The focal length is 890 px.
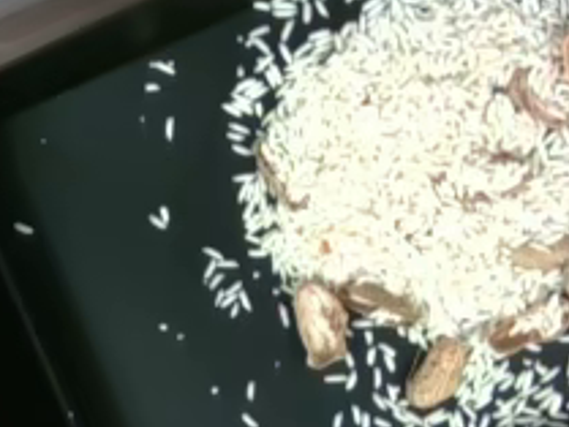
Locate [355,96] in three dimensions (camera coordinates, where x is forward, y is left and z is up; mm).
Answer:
(269, -18, 33)

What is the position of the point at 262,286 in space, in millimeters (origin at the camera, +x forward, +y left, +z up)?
(281, 7, -23)

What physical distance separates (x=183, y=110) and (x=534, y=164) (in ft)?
0.329

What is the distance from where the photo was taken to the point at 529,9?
0.881ft

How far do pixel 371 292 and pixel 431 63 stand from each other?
0.066m

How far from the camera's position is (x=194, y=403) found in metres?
0.287

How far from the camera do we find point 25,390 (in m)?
0.274

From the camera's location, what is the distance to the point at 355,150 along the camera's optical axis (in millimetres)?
271

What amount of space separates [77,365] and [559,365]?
148mm

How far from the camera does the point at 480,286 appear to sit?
0.912ft

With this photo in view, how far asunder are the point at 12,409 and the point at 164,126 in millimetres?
101

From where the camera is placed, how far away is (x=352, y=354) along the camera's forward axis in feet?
0.934

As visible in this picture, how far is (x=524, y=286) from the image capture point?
27.9 cm

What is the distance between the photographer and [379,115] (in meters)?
0.269

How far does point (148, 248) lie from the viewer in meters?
0.279

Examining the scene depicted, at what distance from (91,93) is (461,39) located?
0.347 feet

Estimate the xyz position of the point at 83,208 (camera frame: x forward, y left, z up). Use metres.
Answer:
(0.277, 0.064, 0.002)
